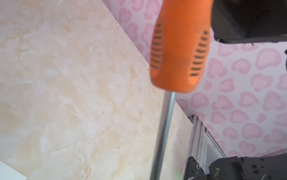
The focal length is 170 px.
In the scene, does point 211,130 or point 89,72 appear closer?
point 89,72

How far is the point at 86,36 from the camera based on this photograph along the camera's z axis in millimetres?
452

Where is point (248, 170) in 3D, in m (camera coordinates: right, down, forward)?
(0.219, 0.155, 0.342)

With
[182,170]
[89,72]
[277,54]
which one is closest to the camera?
[89,72]

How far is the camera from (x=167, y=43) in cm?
6.0

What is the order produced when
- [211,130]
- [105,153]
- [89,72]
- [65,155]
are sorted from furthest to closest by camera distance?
1. [211,130]
2. [89,72]
3. [105,153]
4. [65,155]

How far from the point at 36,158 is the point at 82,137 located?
7.8 centimetres

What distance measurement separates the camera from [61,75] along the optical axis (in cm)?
33.9

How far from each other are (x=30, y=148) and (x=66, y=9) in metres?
0.345

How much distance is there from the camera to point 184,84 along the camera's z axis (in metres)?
0.062

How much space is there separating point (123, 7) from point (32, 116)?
1.750ft

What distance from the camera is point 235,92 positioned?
627 mm

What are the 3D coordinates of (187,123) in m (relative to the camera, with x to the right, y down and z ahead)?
(0.166, 0.116, 0.624)

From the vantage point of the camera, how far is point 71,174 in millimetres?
263

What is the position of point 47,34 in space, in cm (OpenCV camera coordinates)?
(-20.5, -11.1, 36.7)

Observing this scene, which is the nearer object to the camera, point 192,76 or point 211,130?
point 192,76

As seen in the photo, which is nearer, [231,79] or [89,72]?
[89,72]

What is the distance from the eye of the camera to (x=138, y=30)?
677mm

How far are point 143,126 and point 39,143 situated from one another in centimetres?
24.2

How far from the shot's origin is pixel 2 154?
0.711 ft

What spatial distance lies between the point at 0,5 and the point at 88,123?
265 millimetres

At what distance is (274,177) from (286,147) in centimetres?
42.0

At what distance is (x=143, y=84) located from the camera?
1.758 feet
